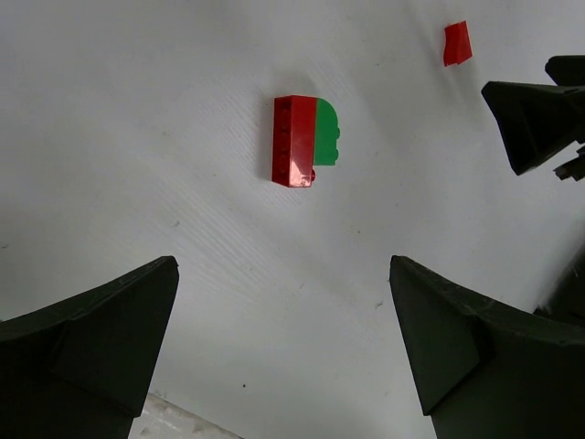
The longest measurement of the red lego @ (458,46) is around 3.4cm.
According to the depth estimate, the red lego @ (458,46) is 31.6cm from the camera.
